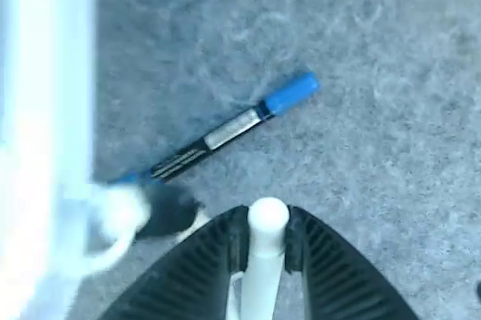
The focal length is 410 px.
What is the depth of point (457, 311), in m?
0.234
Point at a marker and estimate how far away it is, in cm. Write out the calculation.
Pixel: (304, 85)
Edges: (143, 179), (317, 80)
Size in pixels = sqrt((317 - 143)^2 + (179 - 80)^2) = 200 px
Real size ≈ 10.0 cm
Distance from the camera = focal length * real size / size in pixels = 410 * 10.0 / 200 = 20.5 cm
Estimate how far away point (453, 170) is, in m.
0.207
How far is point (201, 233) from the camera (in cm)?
11.3
